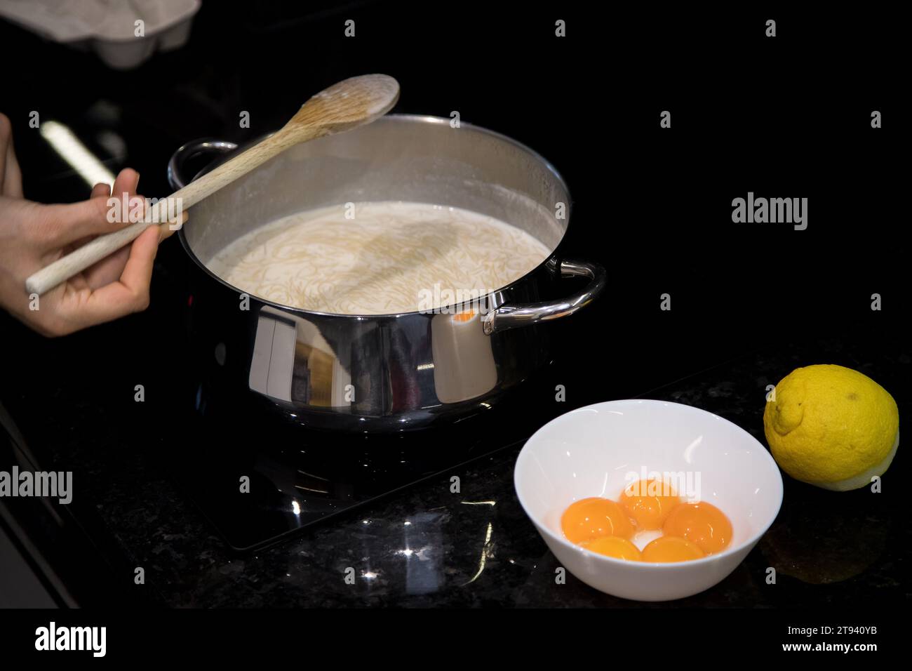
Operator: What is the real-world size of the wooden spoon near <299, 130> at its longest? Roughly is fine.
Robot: Around 0.27 m.
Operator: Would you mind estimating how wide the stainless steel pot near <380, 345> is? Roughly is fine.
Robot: Around 0.25 m.
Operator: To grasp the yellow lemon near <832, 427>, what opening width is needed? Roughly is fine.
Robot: Around 0.07 m.
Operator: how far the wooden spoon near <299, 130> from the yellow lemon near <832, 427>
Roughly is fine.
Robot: Around 0.37 m.
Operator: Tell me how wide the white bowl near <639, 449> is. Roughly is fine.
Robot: Around 0.15 m.
